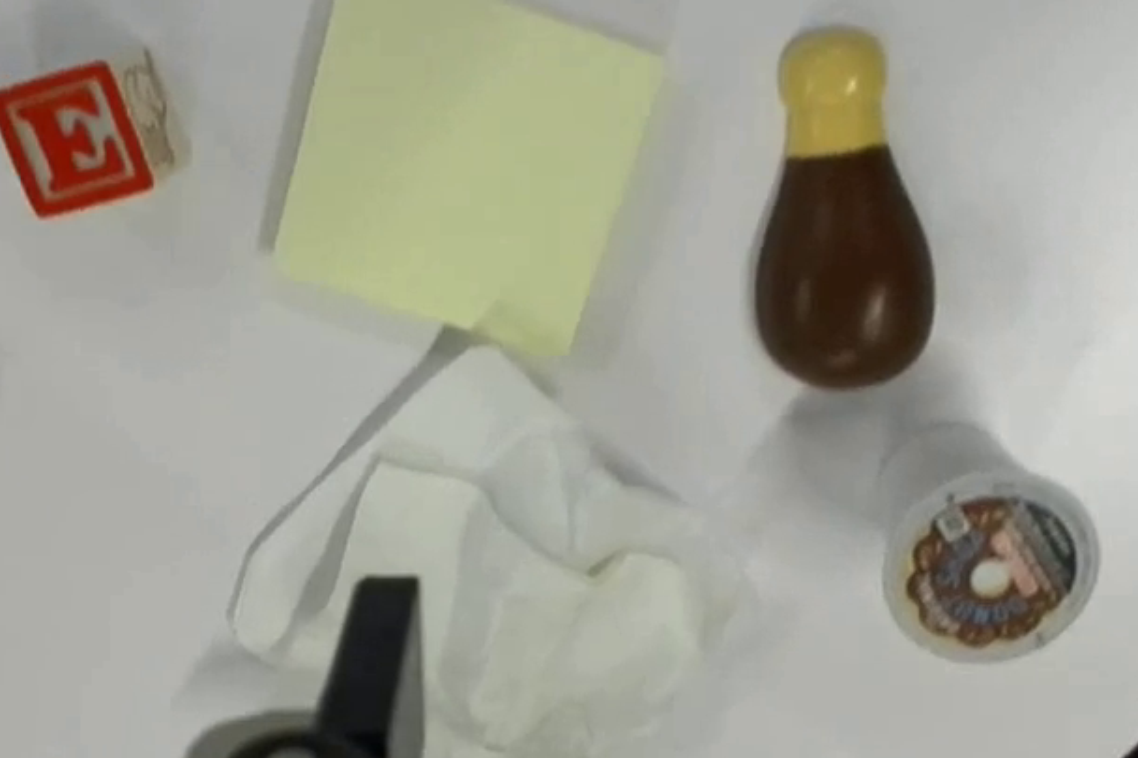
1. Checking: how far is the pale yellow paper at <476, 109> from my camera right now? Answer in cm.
32.4 centimetres
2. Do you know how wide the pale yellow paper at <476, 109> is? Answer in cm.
7.8 centimetres
